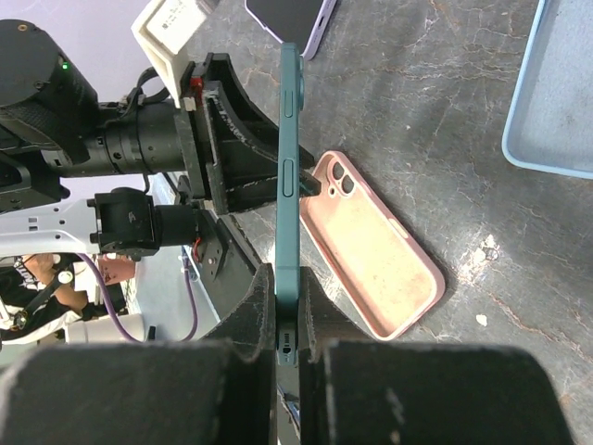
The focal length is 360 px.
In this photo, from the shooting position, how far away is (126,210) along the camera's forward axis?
473 millimetres

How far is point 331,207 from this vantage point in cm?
32.2

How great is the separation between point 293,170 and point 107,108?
199 millimetres

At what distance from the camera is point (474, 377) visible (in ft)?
0.107

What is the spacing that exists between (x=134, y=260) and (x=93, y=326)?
0.175 m

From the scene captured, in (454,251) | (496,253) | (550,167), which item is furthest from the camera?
(454,251)

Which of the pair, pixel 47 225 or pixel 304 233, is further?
pixel 47 225

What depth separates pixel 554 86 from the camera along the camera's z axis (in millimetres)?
181

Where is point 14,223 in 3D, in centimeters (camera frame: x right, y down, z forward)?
(-32.4, 0.0, 41.4)

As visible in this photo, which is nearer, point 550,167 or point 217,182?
point 550,167

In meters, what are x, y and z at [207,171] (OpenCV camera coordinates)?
(-0.065, -0.038, 0.270)

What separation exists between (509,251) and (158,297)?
2.364 feet

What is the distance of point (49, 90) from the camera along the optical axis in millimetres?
200

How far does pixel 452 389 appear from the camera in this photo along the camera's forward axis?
3.2 centimetres

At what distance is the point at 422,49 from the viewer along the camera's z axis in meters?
0.244

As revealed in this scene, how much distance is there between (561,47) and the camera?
0.582ft

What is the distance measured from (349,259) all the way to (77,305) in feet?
4.791
